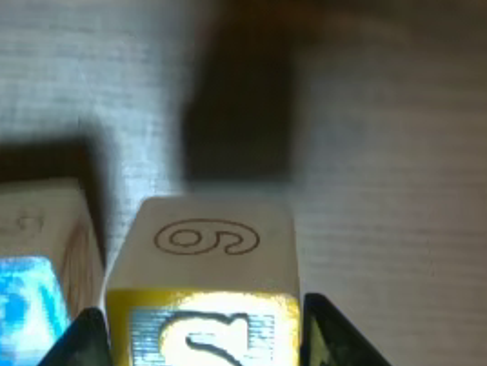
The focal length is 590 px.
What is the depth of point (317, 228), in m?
0.141
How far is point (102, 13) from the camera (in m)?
0.121
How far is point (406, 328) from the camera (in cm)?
15.3
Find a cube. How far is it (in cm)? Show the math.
Location: (204, 277)
Endpoints: (109, 319), (298, 319)
Size in pixels = 298 - 109 = 189 px
Real size ≈ 2.9 cm
Distance = focal length · real size / size in pixels = 590 · 2.9 / 189 = 9.1 cm
